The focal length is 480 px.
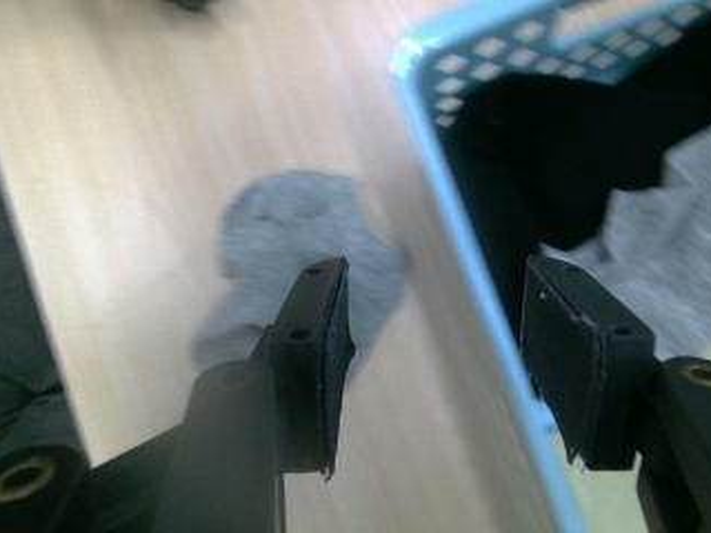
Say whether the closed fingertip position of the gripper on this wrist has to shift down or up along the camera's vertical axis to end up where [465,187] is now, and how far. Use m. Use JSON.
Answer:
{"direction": "up", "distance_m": 0.041}

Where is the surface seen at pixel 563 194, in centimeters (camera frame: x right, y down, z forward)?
(9.6, -3.3, 21.5)

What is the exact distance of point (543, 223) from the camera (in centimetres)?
21.7

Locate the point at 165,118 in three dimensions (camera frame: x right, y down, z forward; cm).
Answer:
(-9.8, -7.7, 25.9)

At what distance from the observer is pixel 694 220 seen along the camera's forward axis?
0.634ft

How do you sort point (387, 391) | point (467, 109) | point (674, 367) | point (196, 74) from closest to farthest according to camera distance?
1. point (674, 367)
2. point (467, 109)
3. point (387, 391)
4. point (196, 74)

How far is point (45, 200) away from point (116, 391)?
0.107 meters

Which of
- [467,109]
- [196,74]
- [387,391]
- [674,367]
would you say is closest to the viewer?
[674,367]

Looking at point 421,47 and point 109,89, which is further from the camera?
point 109,89

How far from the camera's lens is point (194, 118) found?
0.257m

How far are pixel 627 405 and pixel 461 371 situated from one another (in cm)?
16.1

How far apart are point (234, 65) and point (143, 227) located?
0.316 ft

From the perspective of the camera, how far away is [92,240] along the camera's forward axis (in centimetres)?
26.0

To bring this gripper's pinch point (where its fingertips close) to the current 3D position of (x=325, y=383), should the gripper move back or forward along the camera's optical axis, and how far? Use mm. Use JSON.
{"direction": "back", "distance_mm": 35}

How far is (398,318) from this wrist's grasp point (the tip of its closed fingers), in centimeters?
12.3

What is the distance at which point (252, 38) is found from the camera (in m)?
0.256

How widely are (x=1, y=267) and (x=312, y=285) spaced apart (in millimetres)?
348

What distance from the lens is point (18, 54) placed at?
0.274 metres

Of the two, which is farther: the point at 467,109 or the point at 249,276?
the point at 249,276

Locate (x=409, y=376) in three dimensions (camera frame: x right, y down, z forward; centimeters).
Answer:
(2.7, 5.3, 23.0)

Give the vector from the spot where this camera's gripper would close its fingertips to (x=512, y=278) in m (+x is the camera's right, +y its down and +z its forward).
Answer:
(0.050, -0.001, 0.094)

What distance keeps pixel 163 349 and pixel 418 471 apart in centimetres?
13.9

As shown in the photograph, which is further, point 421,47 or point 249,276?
point 249,276

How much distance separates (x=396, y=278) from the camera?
0.234m

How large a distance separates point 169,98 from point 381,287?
14.9 cm

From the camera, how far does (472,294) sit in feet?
0.747

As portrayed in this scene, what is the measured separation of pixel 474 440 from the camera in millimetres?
223
